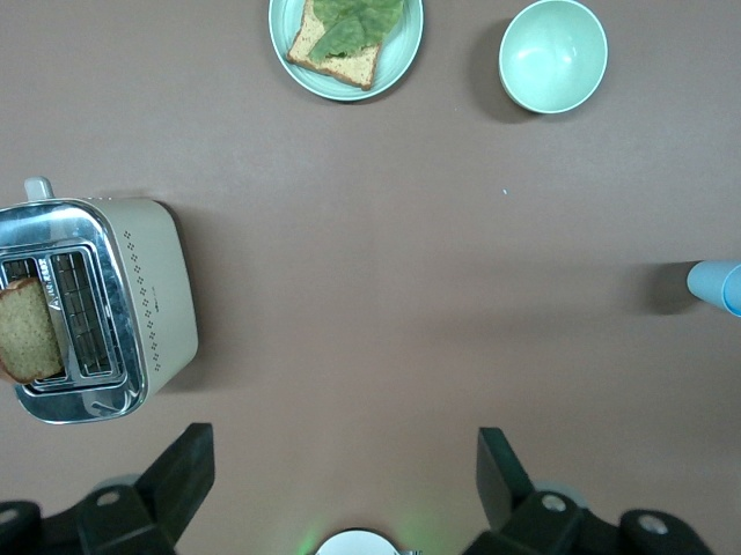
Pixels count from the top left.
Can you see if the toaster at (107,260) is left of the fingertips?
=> yes
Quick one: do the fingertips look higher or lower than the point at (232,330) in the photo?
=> lower
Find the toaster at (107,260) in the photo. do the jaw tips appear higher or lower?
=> lower
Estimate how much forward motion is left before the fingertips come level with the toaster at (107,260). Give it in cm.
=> ~31.6 centimeters
